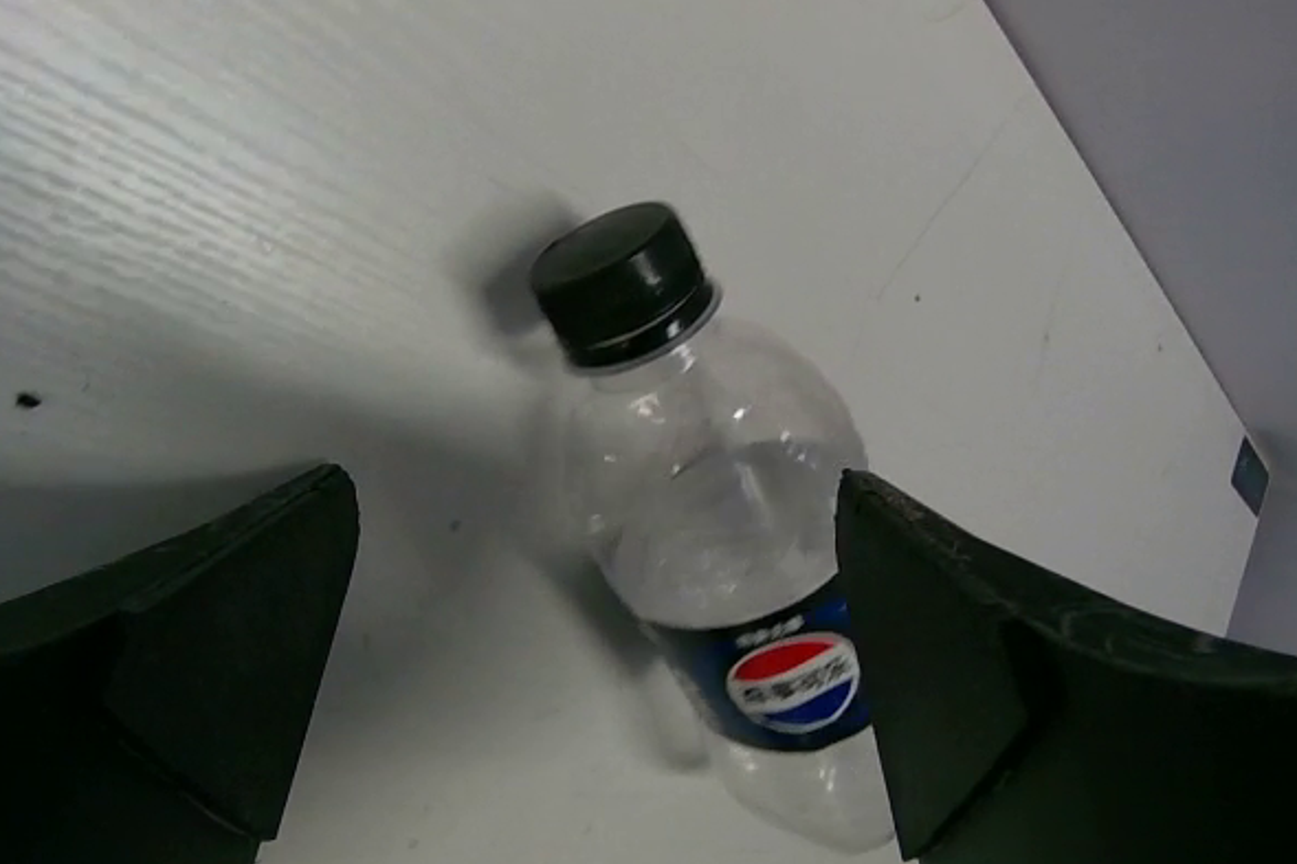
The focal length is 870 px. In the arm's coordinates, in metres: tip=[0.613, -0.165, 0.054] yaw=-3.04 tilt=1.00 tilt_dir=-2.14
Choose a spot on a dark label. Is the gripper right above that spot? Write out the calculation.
Dark label: at (774, 680)
Going straight down, the gripper lands at: (592, 487)
Error right in the picture ~ 0.024 m
Error up in the picture ~ -0.037 m
Picture right, in the arm's axes = (cos(yaw), sin(yaw)) = (cos(-3.04), sin(-3.04)) = (-0.995, -0.101)
Picture up, in the arm's axes = (-sin(yaw), cos(yaw)) = (0.101, -0.995)
Move = error right * picture right + error up * picture up = 0.024 * (-0.995, -0.101) + (-0.037) * (0.101, -0.995) = (-0.028, 0.034) m
Target = tip + move = (0.613, -0.165) + (-0.028, 0.034) = (0.585, -0.131) m
Distance to move = sqrt((-0.028)**2 + 0.034**2) = 0.044 m
Lined up (within 0.02 m)? 0.044 >= 0.02, so no
